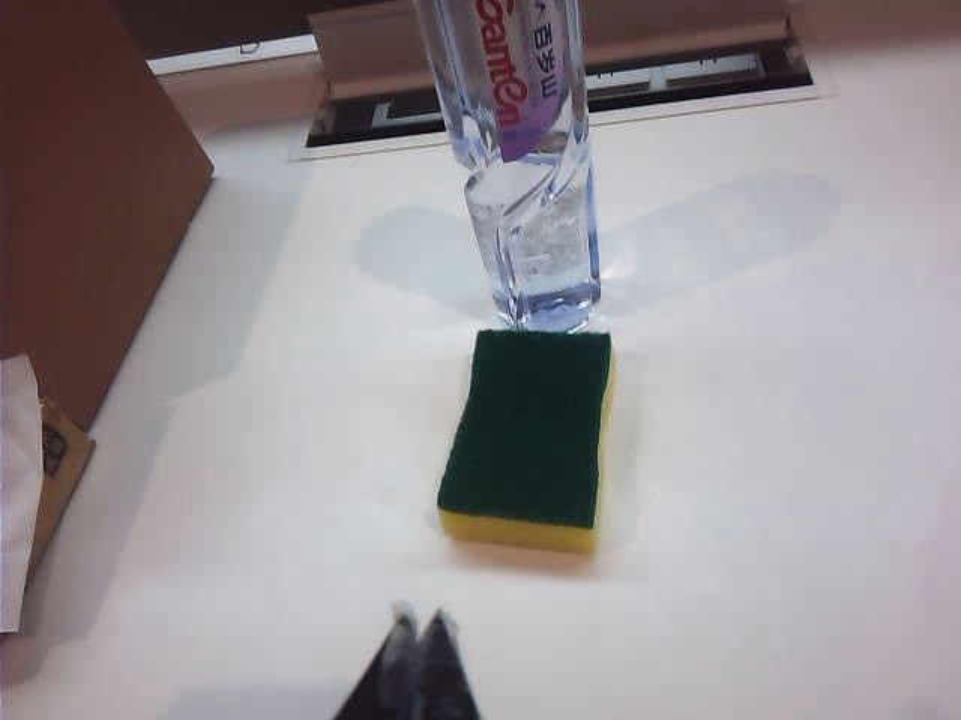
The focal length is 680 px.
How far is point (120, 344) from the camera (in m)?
0.419
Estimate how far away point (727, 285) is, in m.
0.375
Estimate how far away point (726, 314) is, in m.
0.365
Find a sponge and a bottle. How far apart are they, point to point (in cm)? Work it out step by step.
Sponge: pixel (530, 435), depth: about 31.2 cm
Bottle: pixel (518, 149), depth: about 27.9 cm
Difference across the image: about 12.1 cm
Depth difference = 31.2 - 27.9 = 3.3 cm
Distance = sqrt(difference across the image^2 + depth difference^2) = sqrt(12.1^2 + 3.3^2) = 12.5 cm
